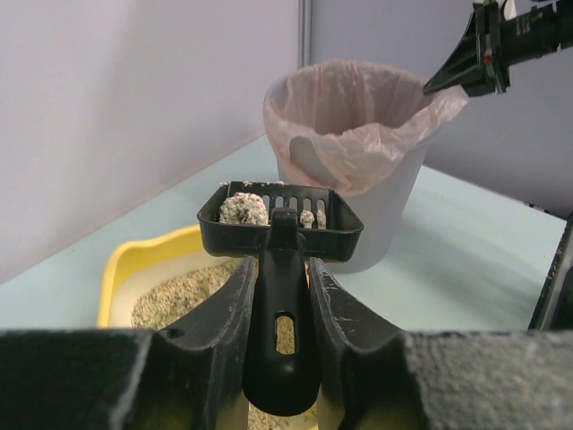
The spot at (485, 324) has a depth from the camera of 52.3 cm.
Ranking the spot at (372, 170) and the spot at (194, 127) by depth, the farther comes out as the spot at (194, 127).
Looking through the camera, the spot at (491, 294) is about 56.2 cm away.
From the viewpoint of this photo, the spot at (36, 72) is 50.9 cm away.
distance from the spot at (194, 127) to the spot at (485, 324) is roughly 67.3 cm
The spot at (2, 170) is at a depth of 53.0 cm.
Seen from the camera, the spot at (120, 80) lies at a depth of 60.7 cm.
